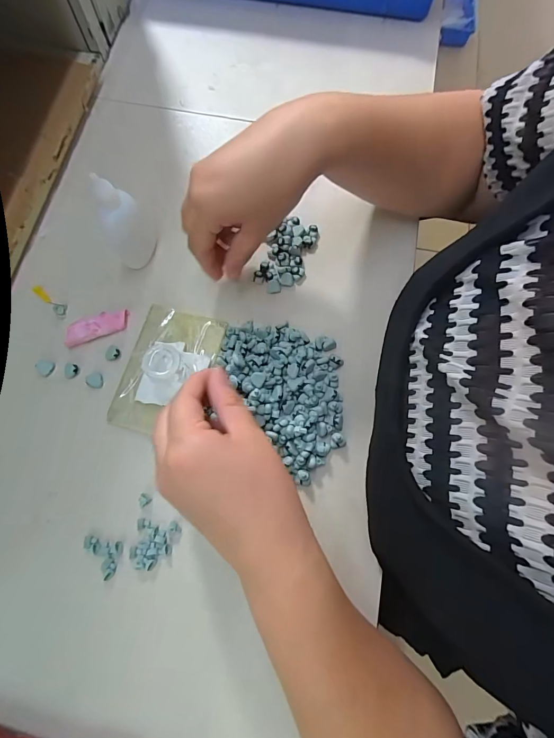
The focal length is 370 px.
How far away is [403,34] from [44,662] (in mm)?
673

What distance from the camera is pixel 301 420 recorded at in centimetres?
28.3

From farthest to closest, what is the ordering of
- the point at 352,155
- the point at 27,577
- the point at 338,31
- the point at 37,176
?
the point at 338,31, the point at 37,176, the point at 27,577, the point at 352,155

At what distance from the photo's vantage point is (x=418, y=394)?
22.1 centimetres

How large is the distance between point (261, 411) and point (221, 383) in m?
0.06

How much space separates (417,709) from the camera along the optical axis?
20.5 centimetres

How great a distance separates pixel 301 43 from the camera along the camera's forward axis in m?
0.41

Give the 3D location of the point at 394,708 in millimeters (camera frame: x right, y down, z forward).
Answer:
(63, 181, 197)

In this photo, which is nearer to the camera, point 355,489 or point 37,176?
point 355,489

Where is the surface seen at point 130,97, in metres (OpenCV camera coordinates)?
(-0.153, -0.284, 0.387)

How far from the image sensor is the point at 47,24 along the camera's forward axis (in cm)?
37.0

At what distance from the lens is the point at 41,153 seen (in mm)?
353

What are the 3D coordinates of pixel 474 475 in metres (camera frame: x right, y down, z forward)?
(0.097, 0.052, 0.182)

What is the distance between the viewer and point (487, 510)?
6.75 inches

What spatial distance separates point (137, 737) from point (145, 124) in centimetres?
50.6

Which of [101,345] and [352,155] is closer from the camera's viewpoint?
[352,155]

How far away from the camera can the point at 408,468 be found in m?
0.21

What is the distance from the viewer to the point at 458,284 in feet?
0.71

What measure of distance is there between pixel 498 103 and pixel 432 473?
262 mm

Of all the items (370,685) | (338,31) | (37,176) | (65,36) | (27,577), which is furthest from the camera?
(338,31)

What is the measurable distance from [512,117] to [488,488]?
0.812ft

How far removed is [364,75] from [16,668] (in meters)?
0.62

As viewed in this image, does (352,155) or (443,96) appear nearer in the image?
(352,155)
